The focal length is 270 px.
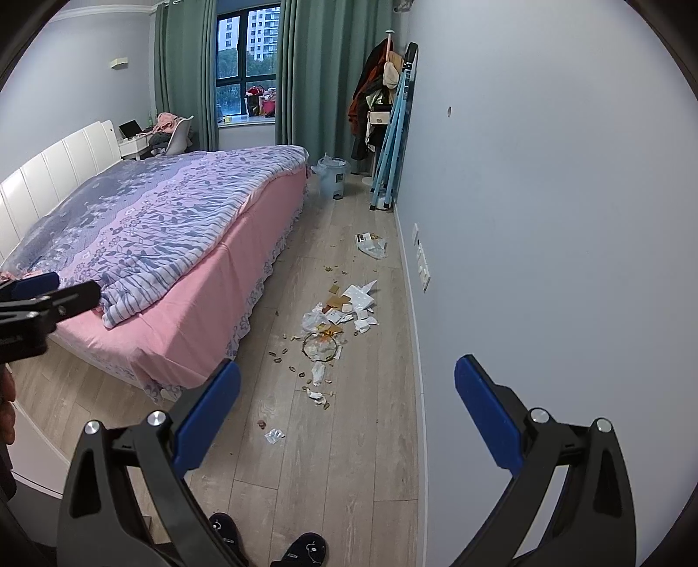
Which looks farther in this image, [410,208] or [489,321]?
[410,208]

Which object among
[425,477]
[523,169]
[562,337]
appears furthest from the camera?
[425,477]

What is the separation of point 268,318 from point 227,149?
7.438 ft

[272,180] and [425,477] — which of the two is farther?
[272,180]

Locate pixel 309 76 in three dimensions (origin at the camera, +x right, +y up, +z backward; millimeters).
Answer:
(-344, 1951, -1848)

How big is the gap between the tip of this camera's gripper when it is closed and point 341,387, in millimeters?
955

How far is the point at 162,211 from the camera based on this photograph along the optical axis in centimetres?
100.9

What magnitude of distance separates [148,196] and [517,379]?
1.800m

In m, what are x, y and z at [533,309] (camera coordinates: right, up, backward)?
(0.340, -0.037, -0.401)

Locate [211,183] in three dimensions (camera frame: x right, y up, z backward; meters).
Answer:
(-0.738, 0.572, -1.228)

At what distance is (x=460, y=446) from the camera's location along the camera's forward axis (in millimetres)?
602

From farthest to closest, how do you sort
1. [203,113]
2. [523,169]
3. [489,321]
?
[203,113]
[489,321]
[523,169]

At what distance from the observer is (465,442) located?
0.579m

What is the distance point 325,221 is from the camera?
189.1 centimetres

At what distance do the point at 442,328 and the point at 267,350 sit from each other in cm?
72.2

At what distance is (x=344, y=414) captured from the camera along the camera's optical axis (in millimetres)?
930

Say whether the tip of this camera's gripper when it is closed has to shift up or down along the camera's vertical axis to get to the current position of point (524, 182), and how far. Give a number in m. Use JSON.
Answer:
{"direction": "up", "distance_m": 0.251}

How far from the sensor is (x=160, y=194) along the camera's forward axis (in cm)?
116.3

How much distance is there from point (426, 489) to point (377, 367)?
1.823 ft

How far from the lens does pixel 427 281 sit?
3.542 ft

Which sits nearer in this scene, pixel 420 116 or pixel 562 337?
pixel 562 337

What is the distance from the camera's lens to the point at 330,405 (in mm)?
952

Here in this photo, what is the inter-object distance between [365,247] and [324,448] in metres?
1.209

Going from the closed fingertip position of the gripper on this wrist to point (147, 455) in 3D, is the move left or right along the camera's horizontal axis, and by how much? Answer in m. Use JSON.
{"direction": "left", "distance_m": 0.057}

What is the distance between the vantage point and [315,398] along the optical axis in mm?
966

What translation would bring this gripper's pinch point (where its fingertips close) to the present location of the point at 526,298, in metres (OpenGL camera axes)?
(0.340, 0.017, -0.295)

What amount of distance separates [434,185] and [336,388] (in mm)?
941
